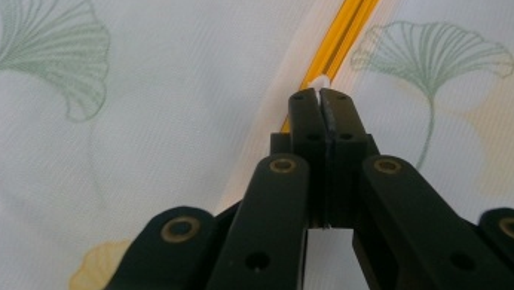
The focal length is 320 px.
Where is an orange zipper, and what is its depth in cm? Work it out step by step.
Location: (357, 9)
Edge pixels: (339, 9), (364, 23)
Span in the image = sqrt((364 - 339)^2 + (23 - 9)^2) = 29 px
Real span ≈ 1.1 cm
Distance = focal length * real span / span in the image = 320 * 1.1 / 29 = 12.1 cm
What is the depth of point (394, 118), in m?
0.118
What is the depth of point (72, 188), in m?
0.102
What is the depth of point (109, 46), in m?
0.113
